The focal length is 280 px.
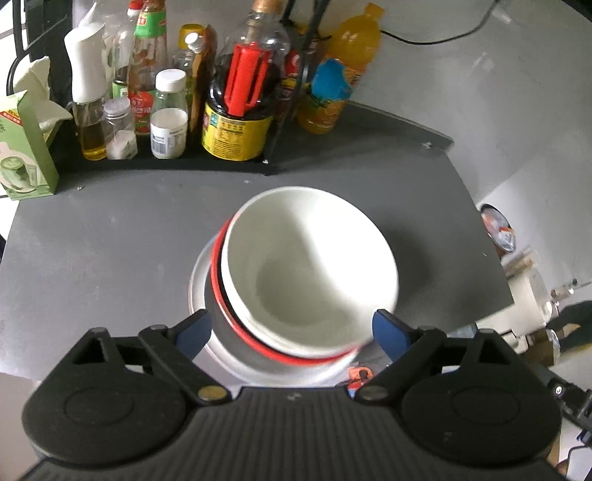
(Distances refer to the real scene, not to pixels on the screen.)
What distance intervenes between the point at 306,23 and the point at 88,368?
0.534 meters

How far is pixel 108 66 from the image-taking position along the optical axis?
259 mm

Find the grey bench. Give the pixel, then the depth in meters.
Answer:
(111, 259), 0.286 meters

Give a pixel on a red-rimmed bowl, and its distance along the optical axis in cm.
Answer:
(218, 292), 20.9 cm

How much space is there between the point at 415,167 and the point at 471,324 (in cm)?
38.0

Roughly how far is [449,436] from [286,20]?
49.6 centimetres

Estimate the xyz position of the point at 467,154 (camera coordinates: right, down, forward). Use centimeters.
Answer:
(59.6, -31.1, 77.3)

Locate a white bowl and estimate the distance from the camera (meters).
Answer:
[307,266], 0.293 meters

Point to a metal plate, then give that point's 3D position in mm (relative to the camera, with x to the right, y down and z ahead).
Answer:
(198, 281), at (-99, 39, 280)

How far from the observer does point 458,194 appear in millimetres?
629

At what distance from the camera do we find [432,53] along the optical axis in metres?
0.437

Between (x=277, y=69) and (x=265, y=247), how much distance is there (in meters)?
0.228

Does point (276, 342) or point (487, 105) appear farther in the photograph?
point (487, 105)

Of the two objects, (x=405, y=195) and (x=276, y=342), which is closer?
(x=276, y=342)

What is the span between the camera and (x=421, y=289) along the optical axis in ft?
1.385

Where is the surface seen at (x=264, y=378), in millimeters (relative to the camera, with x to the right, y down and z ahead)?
(-28, 132, 251)

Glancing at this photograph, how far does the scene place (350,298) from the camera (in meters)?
0.267

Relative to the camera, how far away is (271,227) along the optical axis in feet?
0.856

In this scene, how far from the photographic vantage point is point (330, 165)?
49.1 cm

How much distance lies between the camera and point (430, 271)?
1.476ft

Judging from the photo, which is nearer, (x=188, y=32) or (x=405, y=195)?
(x=188, y=32)
